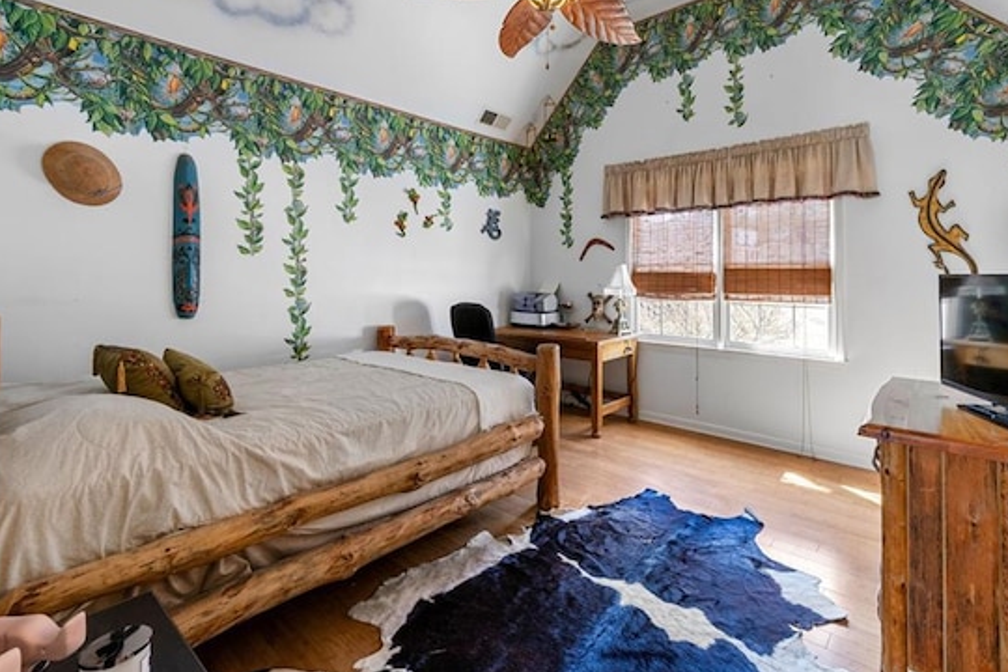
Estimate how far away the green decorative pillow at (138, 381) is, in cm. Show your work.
Edges: (95, 347), (184, 411)
Real size ≈ 42.1 cm
Size in the image = sqrt((184 - 95)^2 + (411 - 347)^2) = 110 px
Focal length ≈ 500 px
Distance from the camera = focal length * real size / size in the image = 500 * 42.1 / 110 = 191.4 cm
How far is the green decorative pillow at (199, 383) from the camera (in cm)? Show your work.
Edges: (165, 349), (235, 414)
Real size ≈ 38.0 cm
Size in the image = sqrt((235 - 165)^2 + (414 - 349)^2) = 96 px
Distance from the camera = focal length * real size / size in the image = 500 * 38.0 / 96 = 197.9 cm
